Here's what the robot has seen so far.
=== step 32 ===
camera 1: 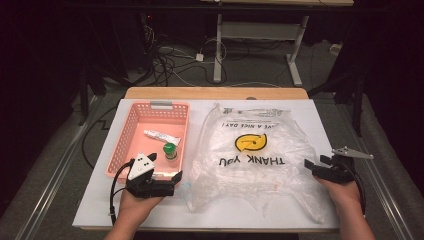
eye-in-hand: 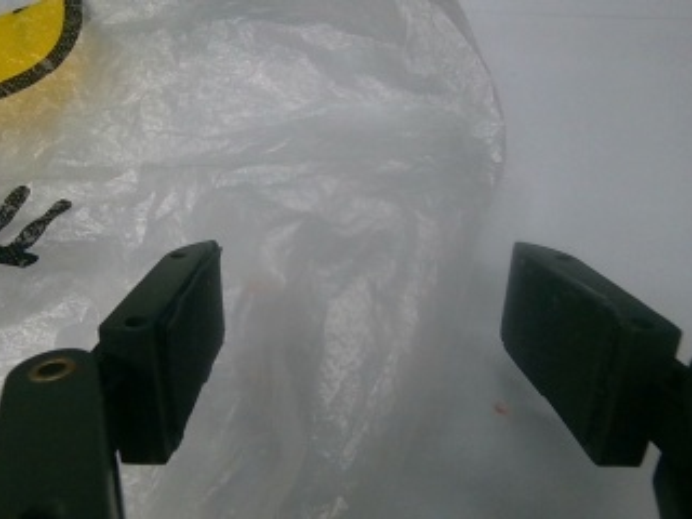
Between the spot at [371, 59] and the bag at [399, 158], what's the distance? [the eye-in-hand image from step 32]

The actual distance between the spot at [371, 59] and the bag at [399, 158] is close to 48 mm.

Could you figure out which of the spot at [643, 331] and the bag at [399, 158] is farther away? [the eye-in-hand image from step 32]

Checking the spot at [643, 331] against the bag at [399, 158], the farther from the camera turns out to be the bag at [399, 158].

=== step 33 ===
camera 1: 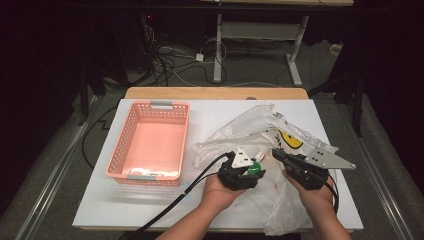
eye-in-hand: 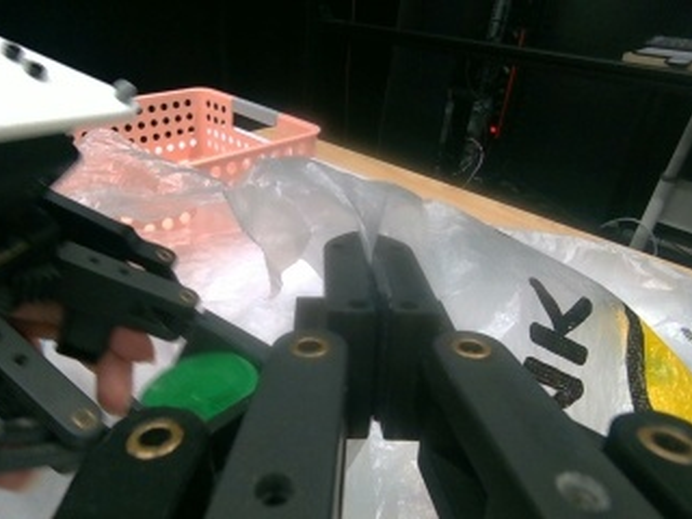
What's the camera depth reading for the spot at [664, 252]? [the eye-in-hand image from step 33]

The spot at [664, 252] lies at roughly 1500 mm from the camera.

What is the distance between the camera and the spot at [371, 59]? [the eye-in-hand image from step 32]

The camera sees the spot at [371, 59] at a depth of 161 mm.

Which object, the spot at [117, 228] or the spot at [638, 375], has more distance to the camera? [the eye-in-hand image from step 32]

Of the spot at [117, 228] and the spot at [638, 375], the one with the larger depth is the spot at [117, 228].

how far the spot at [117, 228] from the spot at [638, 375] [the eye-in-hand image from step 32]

The direct distance between the spot at [117, 228] and the spot at [638, 375] works out to 117 mm.

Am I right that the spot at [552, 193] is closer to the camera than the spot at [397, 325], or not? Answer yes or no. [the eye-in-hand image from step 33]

No

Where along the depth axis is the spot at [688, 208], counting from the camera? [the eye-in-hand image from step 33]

The spot at [688, 208] has a depth from the camera of 1437 mm.

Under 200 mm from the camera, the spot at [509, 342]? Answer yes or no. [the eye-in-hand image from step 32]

Yes

